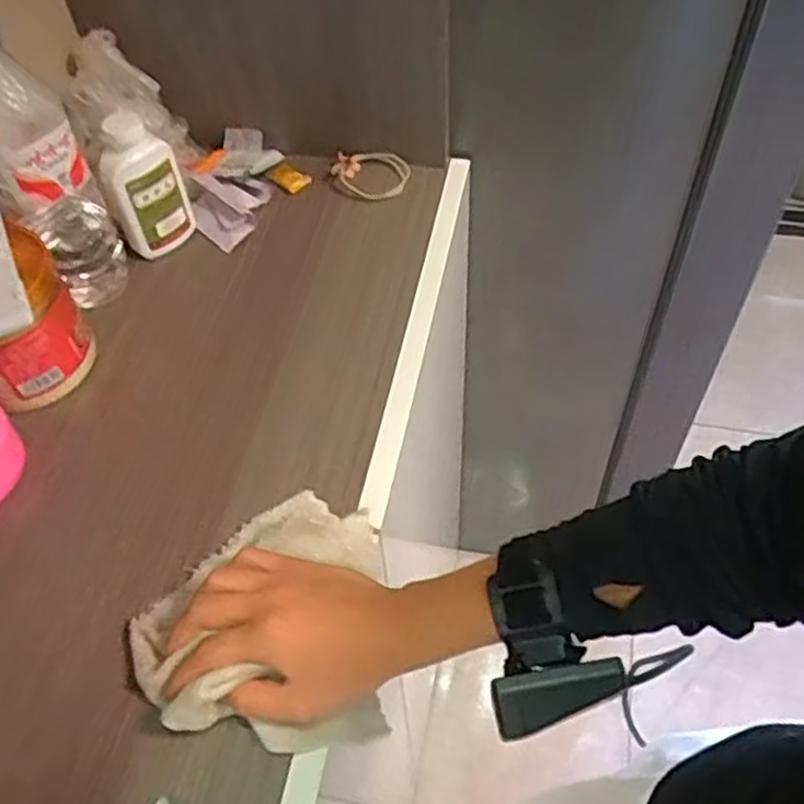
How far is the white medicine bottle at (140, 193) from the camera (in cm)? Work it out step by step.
Edge pixels: (114, 111), (170, 252)
Real span ≈ 12.4 cm
Apparent span = sqrt((170 - 114)^2 + (252 - 111)^2) = 152 px
Focal length ≈ 780 px
Distance from the camera = focal length * real span / apparent span = 780 * 12.4 / 152 = 63.6 cm
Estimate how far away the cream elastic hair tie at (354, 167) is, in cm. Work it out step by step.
Edge pixels: (328, 173), (410, 173)
Real span ≈ 7.7 cm
Apparent span = 410 - 328 = 82 px
Distance from the camera = focal length * real span / apparent span = 780 * 7.7 / 82 = 73.2 cm
